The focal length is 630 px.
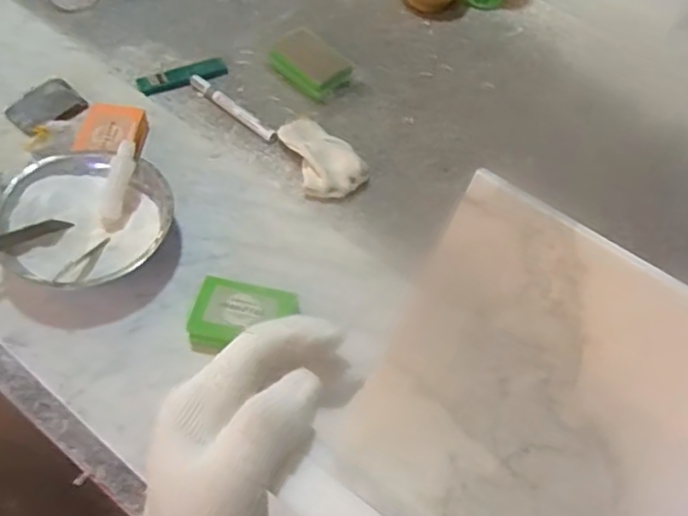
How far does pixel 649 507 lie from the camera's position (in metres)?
0.415

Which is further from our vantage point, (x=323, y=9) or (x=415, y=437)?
(x=323, y=9)

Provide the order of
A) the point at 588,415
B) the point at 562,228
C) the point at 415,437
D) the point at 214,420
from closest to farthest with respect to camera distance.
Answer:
the point at 214,420, the point at 562,228, the point at 588,415, the point at 415,437

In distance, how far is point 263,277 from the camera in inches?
25.31

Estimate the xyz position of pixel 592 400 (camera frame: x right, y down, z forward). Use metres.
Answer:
(0.160, 0.091, 0.402)

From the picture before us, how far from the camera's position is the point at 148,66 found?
813 mm

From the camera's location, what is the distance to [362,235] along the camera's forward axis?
0.696m

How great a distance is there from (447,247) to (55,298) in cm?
40.2

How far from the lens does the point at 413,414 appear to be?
0.481 meters

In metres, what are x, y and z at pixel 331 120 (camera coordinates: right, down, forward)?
(-0.014, -0.173, 0.786)

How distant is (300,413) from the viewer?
266 mm

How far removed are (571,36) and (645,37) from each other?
142 mm

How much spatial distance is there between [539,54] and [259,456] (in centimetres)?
79.9

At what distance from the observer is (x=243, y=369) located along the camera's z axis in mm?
284

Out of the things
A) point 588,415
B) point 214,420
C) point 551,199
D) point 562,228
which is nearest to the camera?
point 214,420

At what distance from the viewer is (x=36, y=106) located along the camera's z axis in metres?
0.741

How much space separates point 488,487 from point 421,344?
0.123m

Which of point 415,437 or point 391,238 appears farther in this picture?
point 391,238

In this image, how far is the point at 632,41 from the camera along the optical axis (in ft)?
3.128

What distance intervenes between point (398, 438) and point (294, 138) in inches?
15.01

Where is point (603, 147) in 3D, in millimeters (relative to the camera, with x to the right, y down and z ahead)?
(341, -146, 808)

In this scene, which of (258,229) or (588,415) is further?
(258,229)

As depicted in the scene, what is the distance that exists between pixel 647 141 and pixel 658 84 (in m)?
0.144
